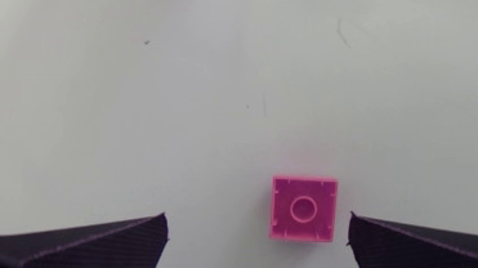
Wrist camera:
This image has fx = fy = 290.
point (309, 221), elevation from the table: 0.8 inches
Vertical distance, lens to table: 6.4 inches
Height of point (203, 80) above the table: 0.0 inches
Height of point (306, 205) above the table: 0.8 inches
